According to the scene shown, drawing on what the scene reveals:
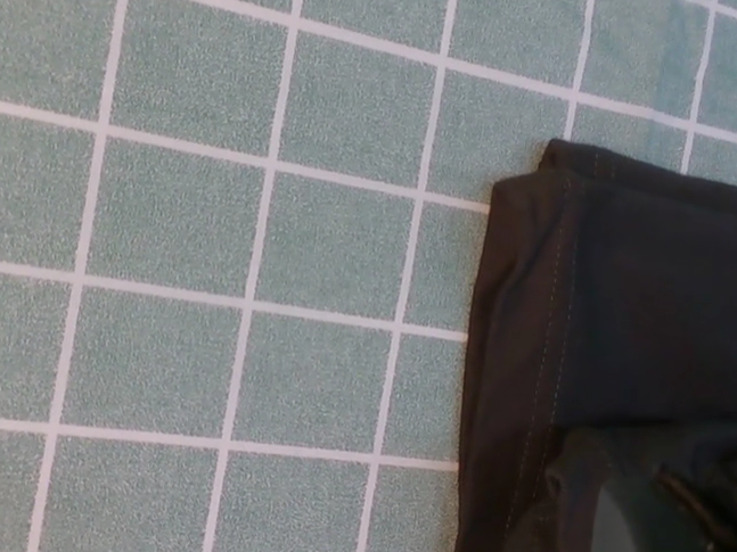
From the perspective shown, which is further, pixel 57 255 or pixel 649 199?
pixel 649 199

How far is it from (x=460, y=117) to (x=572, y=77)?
1.75 inches

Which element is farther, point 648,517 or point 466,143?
point 466,143

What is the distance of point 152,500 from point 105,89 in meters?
0.115

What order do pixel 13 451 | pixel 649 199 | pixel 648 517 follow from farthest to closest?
pixel 649 199 > pixel 13 451 > pixel 648 517

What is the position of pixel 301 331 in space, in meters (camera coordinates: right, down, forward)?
(-0.020, 0.017, 0.304)

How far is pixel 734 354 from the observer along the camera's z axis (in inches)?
14.38

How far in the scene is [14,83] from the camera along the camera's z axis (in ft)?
0.880

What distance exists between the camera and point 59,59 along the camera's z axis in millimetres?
273

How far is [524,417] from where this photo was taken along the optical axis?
0.331 metres

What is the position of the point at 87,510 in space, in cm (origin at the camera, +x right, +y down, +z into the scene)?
(-7.7, 6.5, 27.8)

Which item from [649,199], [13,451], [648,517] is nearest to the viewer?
[648,517]

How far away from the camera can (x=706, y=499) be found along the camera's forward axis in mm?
109

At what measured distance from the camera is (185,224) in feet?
0.947

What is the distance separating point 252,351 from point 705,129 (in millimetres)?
181

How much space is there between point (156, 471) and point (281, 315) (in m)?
0.057

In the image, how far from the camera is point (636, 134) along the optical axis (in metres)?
0.355

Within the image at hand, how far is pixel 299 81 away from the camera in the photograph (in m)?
0.303

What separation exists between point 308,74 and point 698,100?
145 millimetres

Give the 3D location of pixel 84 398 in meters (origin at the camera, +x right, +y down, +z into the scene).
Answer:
(-0.078, 0.034, 0.277)

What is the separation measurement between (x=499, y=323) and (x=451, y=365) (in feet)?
0.066

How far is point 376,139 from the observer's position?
0.314 metres

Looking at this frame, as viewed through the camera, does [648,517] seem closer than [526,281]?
Yes
